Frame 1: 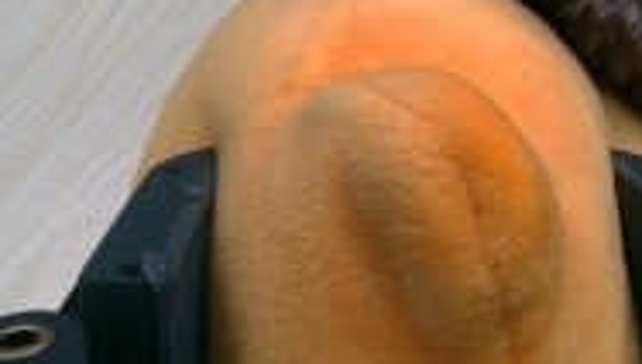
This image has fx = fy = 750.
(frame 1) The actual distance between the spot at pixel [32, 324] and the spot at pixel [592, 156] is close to 0.061 meters.
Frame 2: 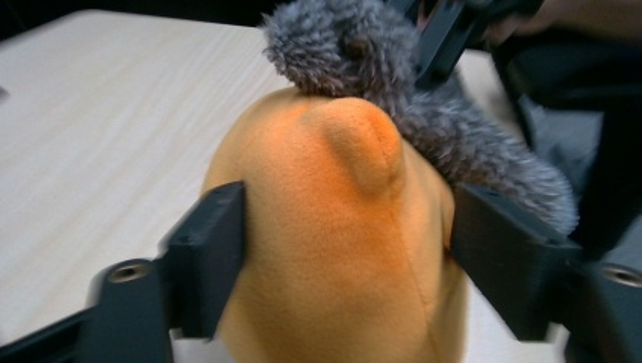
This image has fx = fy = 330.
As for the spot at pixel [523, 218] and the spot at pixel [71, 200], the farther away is the spot at pixel [71, 200].
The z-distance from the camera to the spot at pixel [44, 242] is 0.206 meters.
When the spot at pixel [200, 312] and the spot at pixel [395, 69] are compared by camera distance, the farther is the spot at pixel [395, 69].
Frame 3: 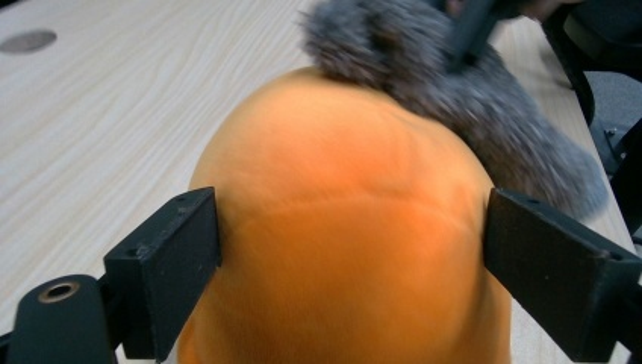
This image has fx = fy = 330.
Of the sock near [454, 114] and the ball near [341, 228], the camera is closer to the ball.
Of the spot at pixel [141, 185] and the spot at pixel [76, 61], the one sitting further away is the spot at pixel [76, 61].
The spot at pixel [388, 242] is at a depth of 0.082 meters.
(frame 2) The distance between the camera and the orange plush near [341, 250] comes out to 0.080 meters.
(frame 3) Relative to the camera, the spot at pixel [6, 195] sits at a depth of 0.205 meters.
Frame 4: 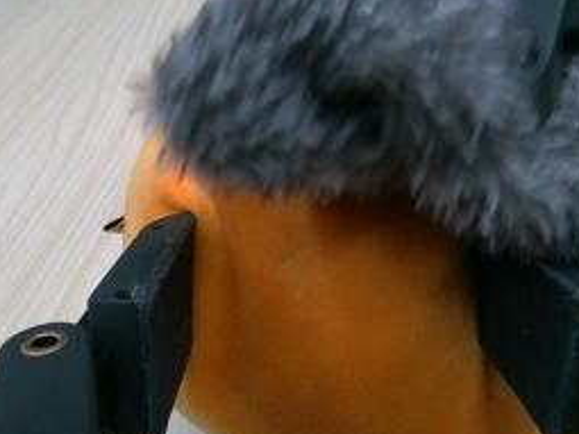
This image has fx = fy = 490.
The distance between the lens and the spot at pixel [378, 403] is 0.094 meters.
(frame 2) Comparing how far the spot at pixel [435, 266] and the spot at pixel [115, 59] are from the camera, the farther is the spot at pixel [115, 59].
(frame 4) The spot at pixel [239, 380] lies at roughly 0.090 meters from the camera.
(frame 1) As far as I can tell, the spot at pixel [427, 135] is 0.071 meters from the camera.
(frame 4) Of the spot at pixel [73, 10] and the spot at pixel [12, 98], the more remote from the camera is the spot at pixel [73, 10].
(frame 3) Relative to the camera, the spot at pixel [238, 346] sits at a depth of 0.088 meters.
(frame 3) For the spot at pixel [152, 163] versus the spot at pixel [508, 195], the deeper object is the spot at pixel [152, 163].
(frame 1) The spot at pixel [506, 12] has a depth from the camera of 0.086 meters.
